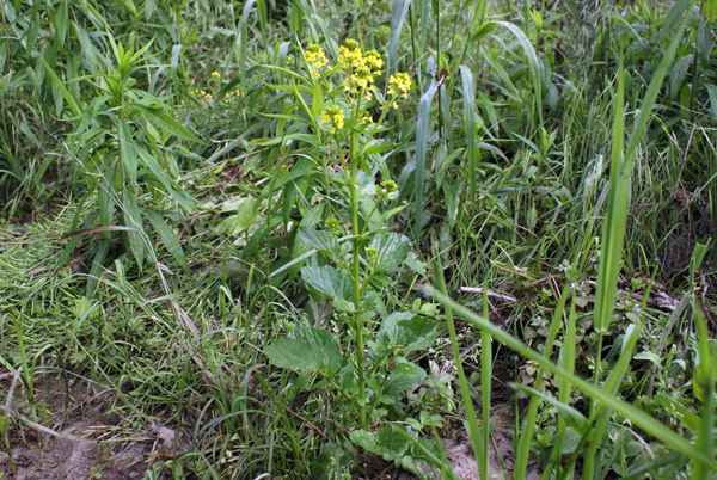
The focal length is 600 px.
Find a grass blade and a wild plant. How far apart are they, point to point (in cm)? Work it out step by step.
Grass blade: pixel (422, 153), depth: about 100.7 cm
Wild plant: pixel (350, 244), depth: about 85.9 cm
Offset across the image: about 19.1 cm
Depth offset = 100.7 - 85.9 = 14.8 cm
Straight-line distance = sqrt(offset across the image^2 + depth offset^2) = sqrt(19.1^2 + 14.8^2) = 24.2 cm
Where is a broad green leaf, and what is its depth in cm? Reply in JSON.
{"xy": [307, 351], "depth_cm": 77.7}
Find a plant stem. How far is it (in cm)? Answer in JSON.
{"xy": [356, 278], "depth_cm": 78.5}
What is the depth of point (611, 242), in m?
0.570
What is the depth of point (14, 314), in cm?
107.2
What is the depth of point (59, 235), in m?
1.246
